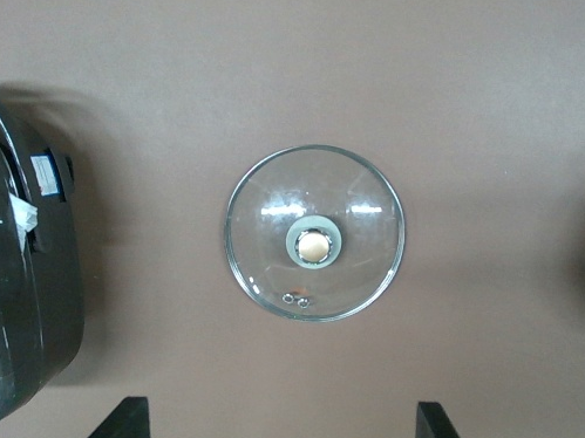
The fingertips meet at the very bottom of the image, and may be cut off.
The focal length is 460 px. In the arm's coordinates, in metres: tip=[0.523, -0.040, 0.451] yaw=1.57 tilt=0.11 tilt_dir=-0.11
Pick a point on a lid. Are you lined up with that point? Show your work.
Lid: pixel (314, 223)
Where the gripper would land: (307, 243)
Error right in the image ≈ 0.009 m
Error up in the image ≈ 0.022 m
Image right, in the arm's axes = (cos(yaw), sin(yaw)) = (cos(1.57), sin(1.57)) = (0.001, 1.000)
Image up, in the arm's axes = (-sin(yaw), cos(yaw)) = (-1.000, 0.001)
Move = error right · image right + error up · image up = 0.009 · (0.001, 1.000) + 0.022 · (-1.000, 0.001) = (-0.022, 0.009) m
Target = tip + move = (0.523, -0.040) + (-0.022, 0.009) = (0.501, -0.031) m
Distance to move = √((-0.022)² + 0.009²) = 0.024 m
Lined up (within 0.02 m)? 0.024 ≥ 0.02, so no
